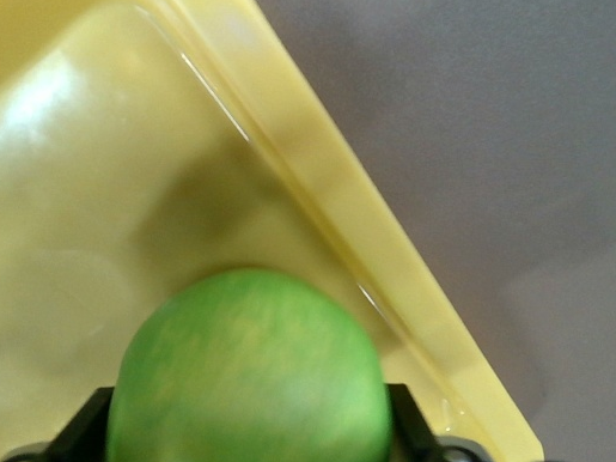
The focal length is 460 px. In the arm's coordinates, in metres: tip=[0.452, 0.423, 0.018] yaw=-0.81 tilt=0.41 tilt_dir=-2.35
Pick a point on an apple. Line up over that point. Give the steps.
Apple: pixel (248, 391)
Going straight down, the gripper lands at: (254, 353)
Offset right in the picture ≈ 0.002 m
Offset up in the picture ≈ 0.047 m (as if seen from straight overhead; perspective puts the point's pixel below the landing spot)
Picture right, in the arm's axes = (cos(yaw), sin(yaw)) = (cos(-0.81), sin(-0.81)) = (0.689, -0.724)
Picture up, in the arm's axes = (-sin(yaw), cos(yaw)) = (0.724, 0.689)
Move = offset right * picture right + offset up * picture up = 0.002 * (0.689, -0.724) + 0.047 * (0.724, 0.689) = (0.035, 0.031) m
New position = tip + move = (0.452, 0.423) + (0.035, 0.031) = (0.487, 0.454) m
Length of the move = sqrt(0.035^2 + 0.031^2) = 0.047 m
Already lined up (within 0.02 m)? 0.047 >= 0.02, so no
